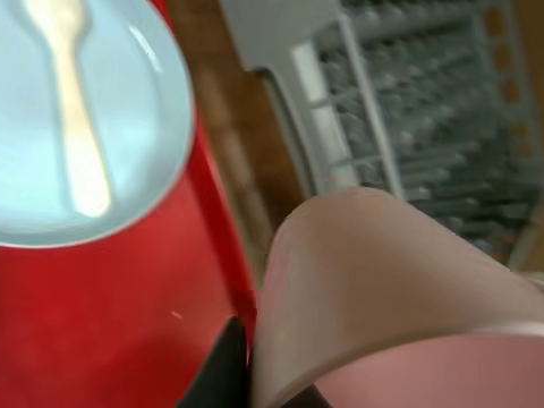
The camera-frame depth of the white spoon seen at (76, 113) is 21.9 centimetres.
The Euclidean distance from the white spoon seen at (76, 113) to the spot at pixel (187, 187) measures 9.0 centimetres.
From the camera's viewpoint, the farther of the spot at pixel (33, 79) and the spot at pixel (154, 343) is the spot at pixel (154, 343).
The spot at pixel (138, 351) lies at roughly 23.7 centimetres from the camera.
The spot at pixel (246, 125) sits 32.4 centimetres from the camera.
